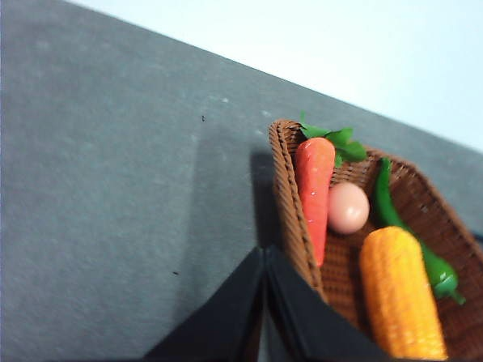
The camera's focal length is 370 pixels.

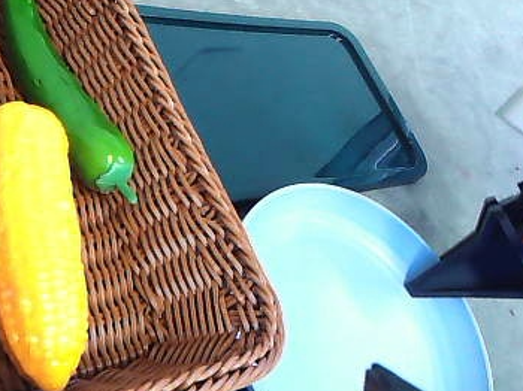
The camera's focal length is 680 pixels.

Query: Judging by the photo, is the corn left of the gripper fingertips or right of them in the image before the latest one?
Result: right
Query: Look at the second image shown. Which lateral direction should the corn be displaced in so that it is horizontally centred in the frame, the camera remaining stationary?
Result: right
